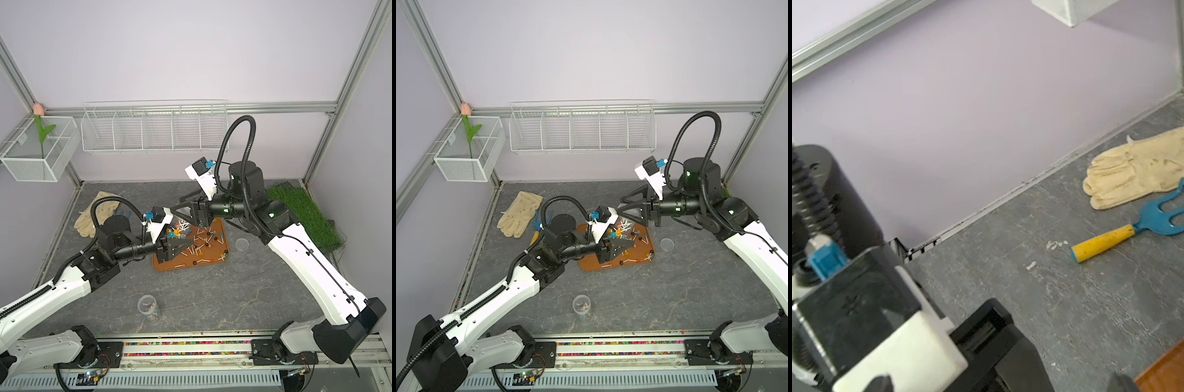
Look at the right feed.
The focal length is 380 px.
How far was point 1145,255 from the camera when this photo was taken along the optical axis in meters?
0.561

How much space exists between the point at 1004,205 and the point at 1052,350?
299mm

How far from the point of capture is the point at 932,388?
4.31 inches

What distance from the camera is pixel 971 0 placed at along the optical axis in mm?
602

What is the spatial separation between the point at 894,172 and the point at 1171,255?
0.486 metres

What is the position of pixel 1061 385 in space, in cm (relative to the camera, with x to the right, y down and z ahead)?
(9.6, 22.8, 49.0)

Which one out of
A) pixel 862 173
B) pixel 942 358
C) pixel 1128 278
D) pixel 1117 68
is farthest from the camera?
pixel 1117 68

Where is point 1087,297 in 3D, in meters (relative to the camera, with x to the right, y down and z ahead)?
(0.147, 0.138, 0.555)

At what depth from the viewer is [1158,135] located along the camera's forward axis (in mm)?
702

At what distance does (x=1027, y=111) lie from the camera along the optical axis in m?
0.728

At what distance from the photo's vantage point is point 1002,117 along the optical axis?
0.718m

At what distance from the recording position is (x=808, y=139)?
63.1 centimetres

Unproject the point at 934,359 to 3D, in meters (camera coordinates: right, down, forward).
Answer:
(-0.016, 0.045, 0.112)

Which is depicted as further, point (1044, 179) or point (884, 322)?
point (1044, 179)

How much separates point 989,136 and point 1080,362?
0.406m

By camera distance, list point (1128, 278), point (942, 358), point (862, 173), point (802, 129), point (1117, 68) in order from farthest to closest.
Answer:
point (1117, 68)
point (862, 173)
point (802, 129)
point (1128, 278)
point (942, 358)

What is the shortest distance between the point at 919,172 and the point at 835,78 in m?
0.213

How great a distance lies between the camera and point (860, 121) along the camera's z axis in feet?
2.107

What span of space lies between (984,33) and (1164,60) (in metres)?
0.394

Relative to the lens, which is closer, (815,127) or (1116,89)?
(815,127)

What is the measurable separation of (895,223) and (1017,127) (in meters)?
0.303

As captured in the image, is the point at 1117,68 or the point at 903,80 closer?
the point at 903,80

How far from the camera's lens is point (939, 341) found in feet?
0.379
